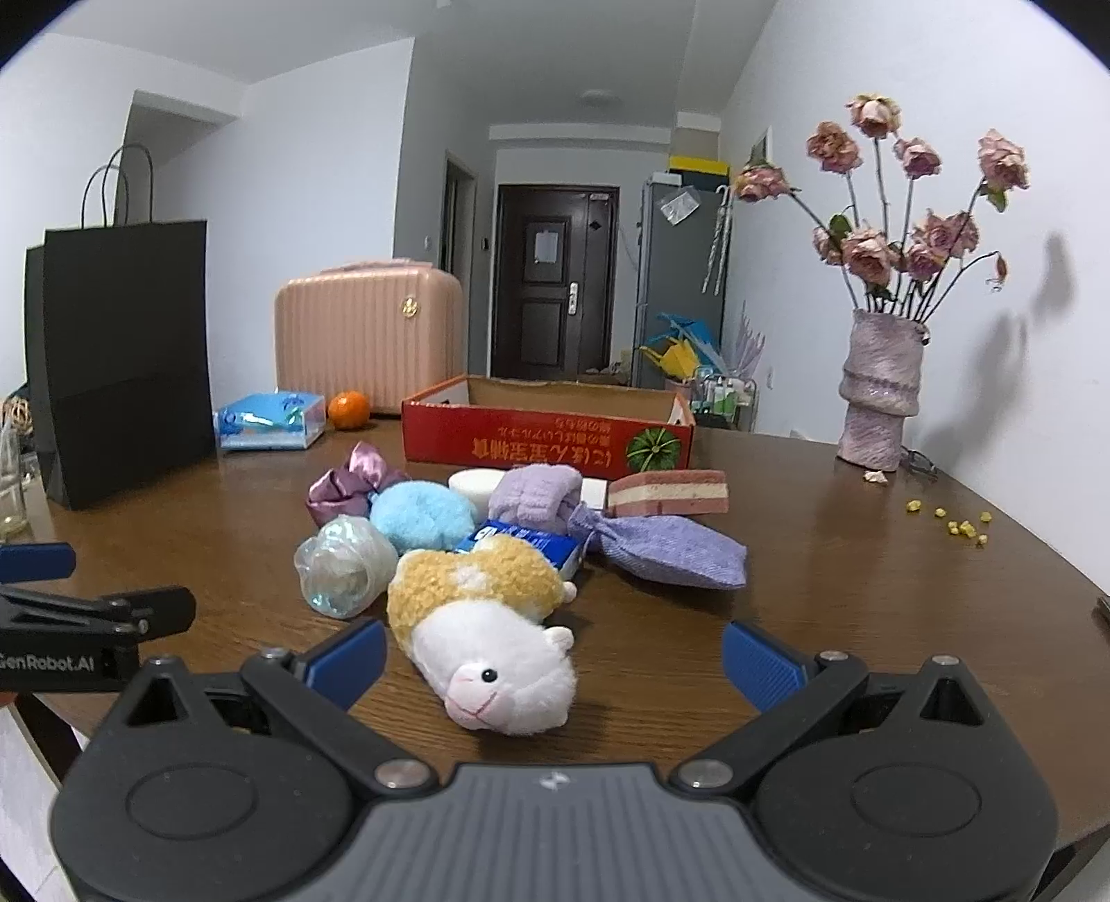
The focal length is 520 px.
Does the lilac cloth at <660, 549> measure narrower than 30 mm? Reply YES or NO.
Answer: NO.
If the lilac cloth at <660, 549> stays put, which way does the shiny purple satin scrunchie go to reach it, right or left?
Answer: right
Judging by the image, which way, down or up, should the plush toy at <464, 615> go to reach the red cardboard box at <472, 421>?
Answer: up
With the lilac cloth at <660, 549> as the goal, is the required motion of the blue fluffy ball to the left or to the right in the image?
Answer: right
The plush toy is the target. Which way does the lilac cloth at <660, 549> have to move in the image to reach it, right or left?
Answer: left
